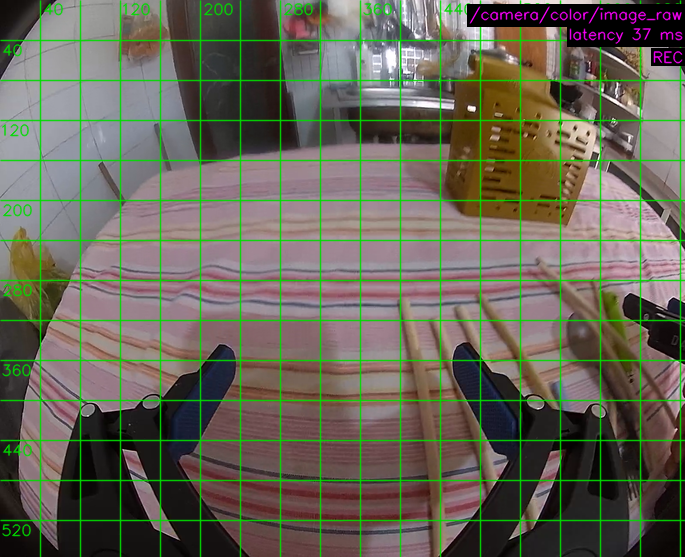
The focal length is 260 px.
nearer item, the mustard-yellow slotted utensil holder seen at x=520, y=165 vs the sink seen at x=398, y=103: mustard-yellow slotted utensil holder
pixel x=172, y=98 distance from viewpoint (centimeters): 106.6
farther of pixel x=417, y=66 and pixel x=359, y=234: pixel x=417, y=66
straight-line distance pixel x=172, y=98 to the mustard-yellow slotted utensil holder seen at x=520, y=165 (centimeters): 174.0
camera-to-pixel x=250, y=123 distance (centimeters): 129.6
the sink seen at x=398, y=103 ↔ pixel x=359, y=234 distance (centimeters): 79.8
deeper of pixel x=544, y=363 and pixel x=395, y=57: pixel x=395, y=57
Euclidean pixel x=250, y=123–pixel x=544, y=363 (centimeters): 162.8
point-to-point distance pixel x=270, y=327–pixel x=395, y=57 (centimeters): 141.6
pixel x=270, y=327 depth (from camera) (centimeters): 15.9
